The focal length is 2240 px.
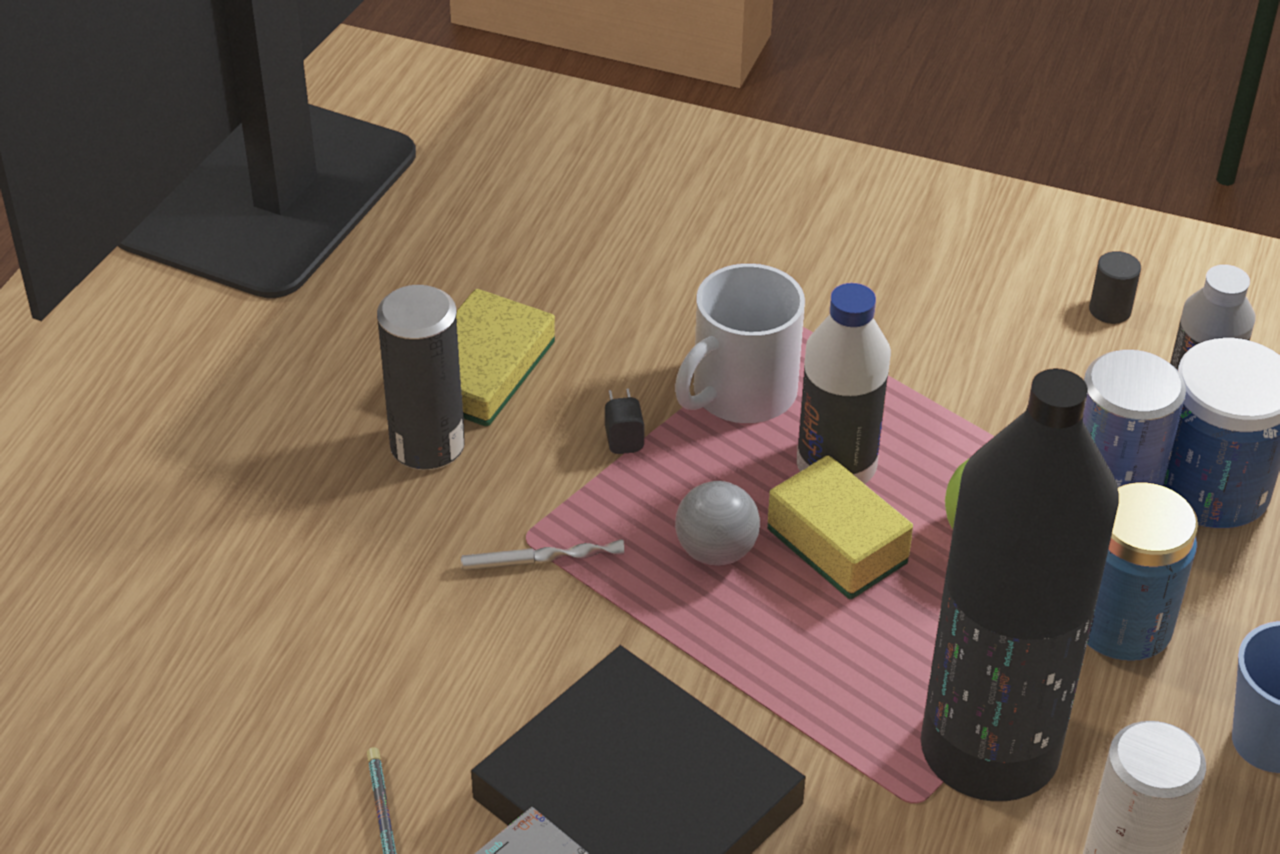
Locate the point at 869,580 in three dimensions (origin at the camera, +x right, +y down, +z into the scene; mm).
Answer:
(153, 102, 1496)

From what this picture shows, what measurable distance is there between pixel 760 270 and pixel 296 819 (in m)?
0.519

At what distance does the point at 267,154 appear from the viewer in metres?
1.725

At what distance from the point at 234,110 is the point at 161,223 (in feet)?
0.388

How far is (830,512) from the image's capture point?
4.918 ft

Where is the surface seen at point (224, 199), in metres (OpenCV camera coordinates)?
(-0.330, -0.181, 1.778)

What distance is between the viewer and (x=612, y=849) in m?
1.319

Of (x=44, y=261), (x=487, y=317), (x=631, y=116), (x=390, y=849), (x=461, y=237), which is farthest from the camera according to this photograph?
(x=631, y=116)

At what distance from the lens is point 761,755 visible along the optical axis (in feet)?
4.490

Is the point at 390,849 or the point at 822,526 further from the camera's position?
the point at 822,526

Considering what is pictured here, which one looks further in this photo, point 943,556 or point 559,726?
point 943,556

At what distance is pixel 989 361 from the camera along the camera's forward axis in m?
1.666

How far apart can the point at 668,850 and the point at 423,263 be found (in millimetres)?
594

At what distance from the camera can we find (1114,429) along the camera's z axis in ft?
4.805

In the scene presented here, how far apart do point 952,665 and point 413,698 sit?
351 millimetres

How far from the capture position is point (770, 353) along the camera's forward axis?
61.81 inches

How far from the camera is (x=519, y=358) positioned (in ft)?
5.331
